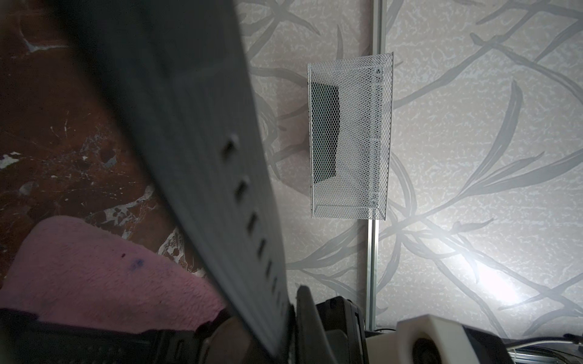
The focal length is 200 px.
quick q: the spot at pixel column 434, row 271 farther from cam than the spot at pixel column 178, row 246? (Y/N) Y
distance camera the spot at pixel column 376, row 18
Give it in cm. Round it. 48 centimetres
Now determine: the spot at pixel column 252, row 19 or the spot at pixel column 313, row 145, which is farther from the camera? the spot at pixel column 252, row 19
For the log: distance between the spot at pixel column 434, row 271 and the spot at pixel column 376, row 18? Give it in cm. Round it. 67 centimetres
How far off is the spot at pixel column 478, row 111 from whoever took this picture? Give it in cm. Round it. 51 centimetres
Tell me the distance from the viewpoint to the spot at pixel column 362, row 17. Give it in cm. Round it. 51 centimetres
